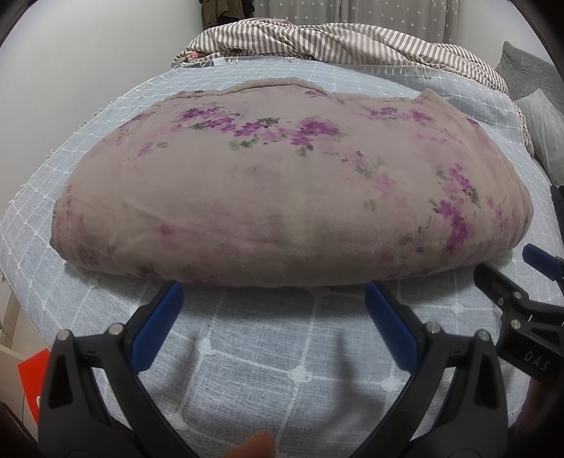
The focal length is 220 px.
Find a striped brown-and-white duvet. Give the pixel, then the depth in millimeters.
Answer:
[335, 42], 602 millimeters

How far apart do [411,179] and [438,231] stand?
0.039 meters

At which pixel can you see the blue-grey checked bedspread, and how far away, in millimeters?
(275, 356), 128 millimeters

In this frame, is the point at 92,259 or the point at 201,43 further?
the point at 201,43

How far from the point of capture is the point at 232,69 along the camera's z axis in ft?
2.032

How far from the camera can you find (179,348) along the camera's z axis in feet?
0.420

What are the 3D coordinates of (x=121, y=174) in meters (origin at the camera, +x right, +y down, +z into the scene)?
(-0.117, -0.036, 0.132)

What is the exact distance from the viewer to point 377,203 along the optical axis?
10.8 cm

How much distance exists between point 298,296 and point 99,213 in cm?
16.1

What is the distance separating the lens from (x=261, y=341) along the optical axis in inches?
5.31

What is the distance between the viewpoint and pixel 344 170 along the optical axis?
122 millimetres

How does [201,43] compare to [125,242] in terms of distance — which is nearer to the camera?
[125,242]

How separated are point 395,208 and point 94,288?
26.1 cm

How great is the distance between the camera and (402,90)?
0.529 meters

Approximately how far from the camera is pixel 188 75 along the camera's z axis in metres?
0.611

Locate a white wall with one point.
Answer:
(88, 53)

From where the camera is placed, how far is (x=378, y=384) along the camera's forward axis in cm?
10.8

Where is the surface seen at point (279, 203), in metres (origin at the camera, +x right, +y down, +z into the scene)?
(0.002, -0.009, 0.112)

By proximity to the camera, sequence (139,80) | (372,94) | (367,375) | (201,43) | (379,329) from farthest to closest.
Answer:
(139,80), (201,43), (372,94), (367,375), (379,329)

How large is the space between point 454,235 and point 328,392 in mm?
132
